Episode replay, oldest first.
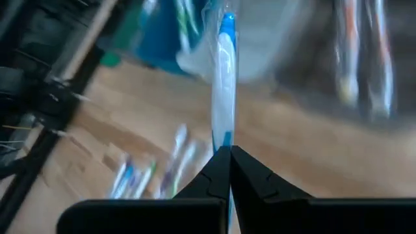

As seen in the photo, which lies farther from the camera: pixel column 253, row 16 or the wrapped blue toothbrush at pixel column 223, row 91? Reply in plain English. From the camera's viewpoint, the farther of pixel column 253, row 16 and the wrapped blue toothbrush at pixel column 223, row 91 is pixel column 253, row 16.
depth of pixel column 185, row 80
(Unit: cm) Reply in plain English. Along the camera's viewing axis, pixel column 185, row 80 is 40.6 centimeters out.
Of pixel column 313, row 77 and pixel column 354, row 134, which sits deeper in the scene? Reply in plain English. Comparing pixel column 313, row 77 with pixel column 354, row 134, the object at greater depth is pixel column 313, row 77.
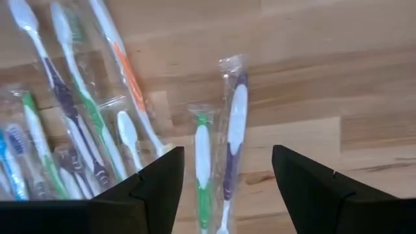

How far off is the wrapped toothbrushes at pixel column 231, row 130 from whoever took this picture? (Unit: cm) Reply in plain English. The camera depth at the wrapped toothbrushes at pixel column 231, row 130 is 18.4 centimeters.
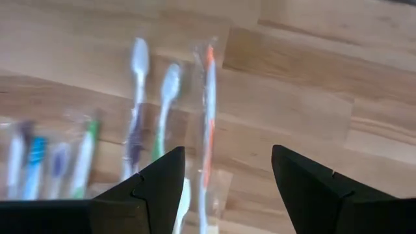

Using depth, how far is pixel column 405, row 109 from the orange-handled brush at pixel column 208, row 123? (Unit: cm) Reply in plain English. The 3D distance between pixel column 405, row 109 and the orange-handled brush at pixel column 208, row 123 comes to 16.5 centimeters.
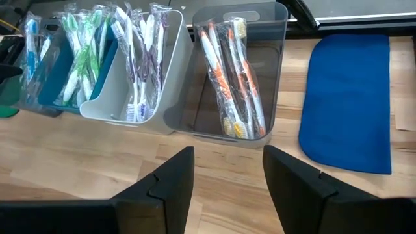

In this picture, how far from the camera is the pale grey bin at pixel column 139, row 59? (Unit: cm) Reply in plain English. The estimated depth of the pale grey bin at pixel column 139, row 59 from the camera is 35.1 centimeters.
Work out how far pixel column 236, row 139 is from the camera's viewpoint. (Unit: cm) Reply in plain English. The camera's distance to pixel column 236, row 139 comes out to 24.1 centimeters.
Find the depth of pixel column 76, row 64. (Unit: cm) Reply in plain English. The range from the camera to pixel column 76, row 64 is 38.1 centimeters.
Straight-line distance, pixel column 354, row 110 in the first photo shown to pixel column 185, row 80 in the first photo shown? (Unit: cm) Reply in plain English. In the real scene, pixel column 354, row 110 in the first photo shown and pixel column 185, row 80 in the first photo shown are separated by 27.9 centimeters, point to point.
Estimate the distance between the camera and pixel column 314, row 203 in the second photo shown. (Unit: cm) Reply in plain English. Pixel column 314, row 203 in the second photo shown sits 7.1 centimeters from the camera.
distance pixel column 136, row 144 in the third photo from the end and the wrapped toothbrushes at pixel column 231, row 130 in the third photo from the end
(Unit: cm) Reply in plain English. The distance of pixel column 136, row 144 in the third photo from the end from the wrapped toothbrushes at pixel column 231, row 130 in the third photo from the end is about 8.9 centimeters.
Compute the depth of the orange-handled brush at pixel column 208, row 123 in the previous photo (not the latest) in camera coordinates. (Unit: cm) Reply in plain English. The orange-handled brush at pixel column 208, row 123 in the previous photo (not the latest) lies at roughly 18.5 centimeters from the camera.
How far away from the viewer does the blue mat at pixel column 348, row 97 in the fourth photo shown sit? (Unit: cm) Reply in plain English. The camera depth at the blue mat at pixel column 348, row 97 in the fourth photo shown is 28.4 centimeters.
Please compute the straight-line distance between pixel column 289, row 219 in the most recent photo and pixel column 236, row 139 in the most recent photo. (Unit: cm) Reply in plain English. The estimated distance from pixel column 236, row 139 in the most recent photo to pixel column 289, row 219 in the most recent photo is 16.2 centimeters.
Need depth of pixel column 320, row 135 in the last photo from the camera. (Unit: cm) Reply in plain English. Along the camera's viewing axis, pixel column 320, row 135 in the last photo is 27.9 centimeters out.
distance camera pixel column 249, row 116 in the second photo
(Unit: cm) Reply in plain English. From where the picture was taken, pixel column 249, row 116 in the second photo is about 18.0 centimeters away.
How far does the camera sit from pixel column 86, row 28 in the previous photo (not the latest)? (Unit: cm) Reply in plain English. Pixel column 86, row 28 in the previous photo (not the latest) sits 19.3 centimeters from the camera.
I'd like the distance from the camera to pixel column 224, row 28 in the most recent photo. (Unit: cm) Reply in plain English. In camera coordinates, pixel column 224, row 28 in the most recent photo has a depth of 32.1 centimeters.
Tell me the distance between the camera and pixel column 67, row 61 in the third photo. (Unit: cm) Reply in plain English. The camera sees pixel column 67, row 61 in the third photo at a depth of 19.5 centimeters.
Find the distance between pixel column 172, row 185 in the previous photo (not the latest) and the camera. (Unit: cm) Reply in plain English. The range from the camera to pixel column 172, row 185 in the previous photo (not the latest) is 8.1 centimeters.
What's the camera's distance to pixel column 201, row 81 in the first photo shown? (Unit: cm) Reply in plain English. The z-distance from the camera to pixel column 201, row 81 in the first photo shown is 38.4 centimeters.
